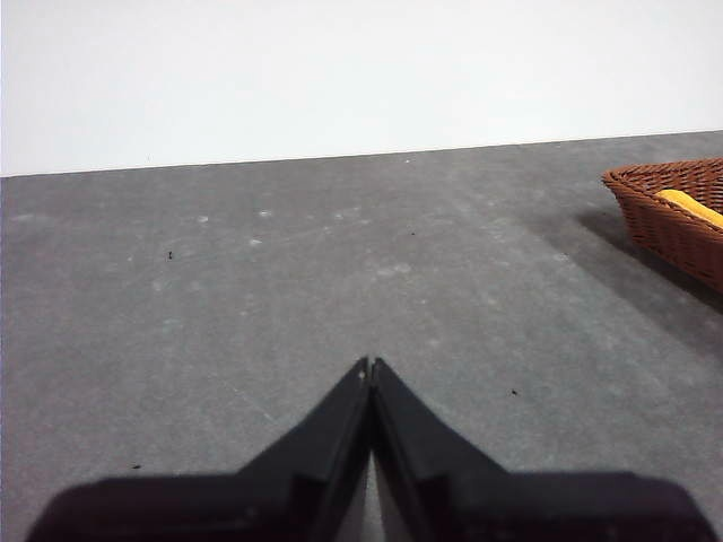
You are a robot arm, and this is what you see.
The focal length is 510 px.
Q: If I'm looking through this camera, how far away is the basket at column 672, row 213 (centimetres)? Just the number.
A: 42.2
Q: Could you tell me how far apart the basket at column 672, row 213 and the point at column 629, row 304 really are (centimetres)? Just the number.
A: 8.4
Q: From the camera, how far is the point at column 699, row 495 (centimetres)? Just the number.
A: 25.6
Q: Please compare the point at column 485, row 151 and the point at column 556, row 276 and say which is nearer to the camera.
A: point at column 556, row 276
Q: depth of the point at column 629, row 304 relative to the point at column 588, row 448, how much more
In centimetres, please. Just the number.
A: 13.2
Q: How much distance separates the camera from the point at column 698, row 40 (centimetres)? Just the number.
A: 83.5
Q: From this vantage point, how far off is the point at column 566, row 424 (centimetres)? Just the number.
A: 29.8
